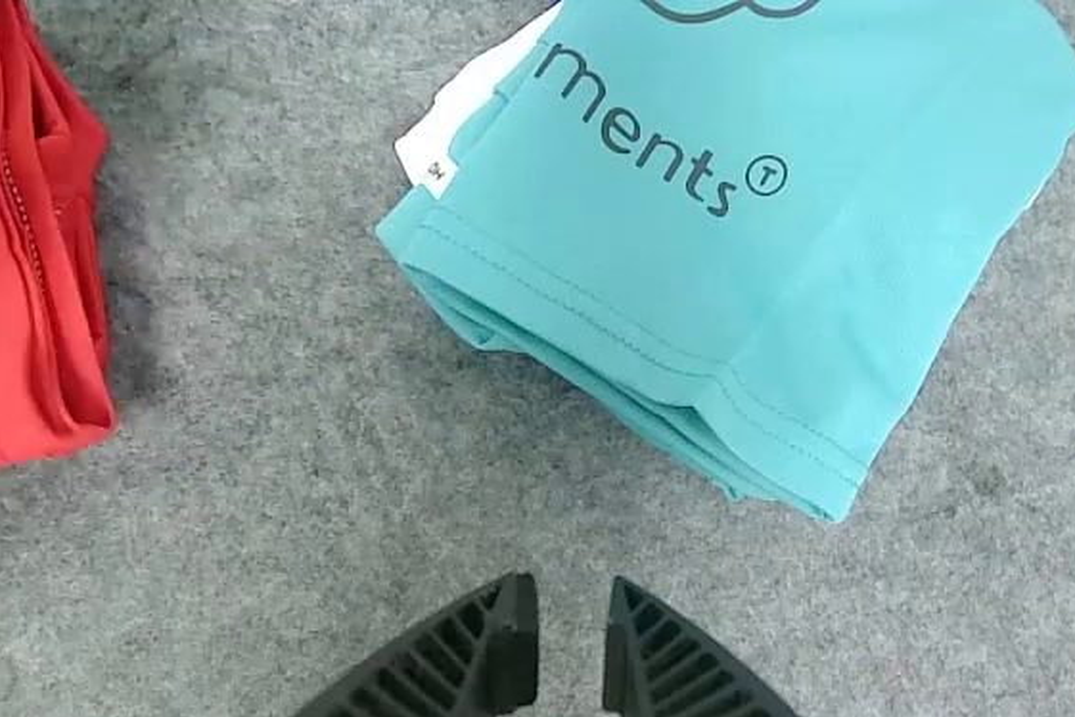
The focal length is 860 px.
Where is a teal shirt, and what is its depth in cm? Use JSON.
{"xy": [734, 209], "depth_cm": 23.8}
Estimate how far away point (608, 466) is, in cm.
28.7
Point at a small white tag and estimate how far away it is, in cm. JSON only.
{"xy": [422, 152], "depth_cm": 24.8}
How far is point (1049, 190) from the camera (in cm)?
33.6
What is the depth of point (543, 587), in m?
0.278
